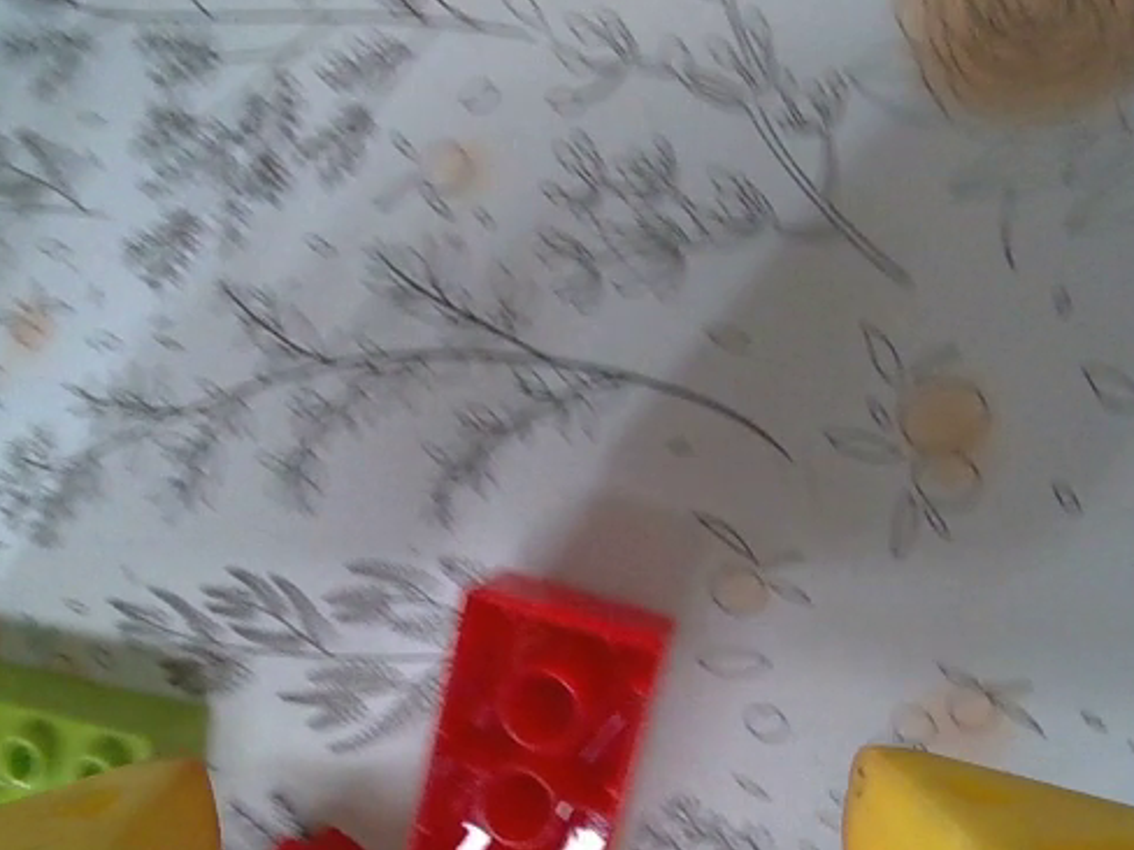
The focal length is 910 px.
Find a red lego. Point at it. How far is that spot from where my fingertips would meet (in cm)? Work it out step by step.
Where the fingertips would meet: pixel (531, 799), depth ~ 9.3 cm
Red lego: pixel (526, 781), depth ~ 14.0 cm
Ahead = object depth - fingertip depth = 14.0 - 9.3 = 4.7 cm
Right of the fingertips ~ 0.0 cm
Down from the fingertips ~ 1.5 cm
Distance = sqrt(ahead**2 + right**2 + down**2) = sqrt(4.7**2 + 0.0**2 + 1.5**2) = 4.9 cm
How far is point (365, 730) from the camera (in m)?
0.170
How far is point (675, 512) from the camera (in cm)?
15.4
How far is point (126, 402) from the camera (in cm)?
18.2
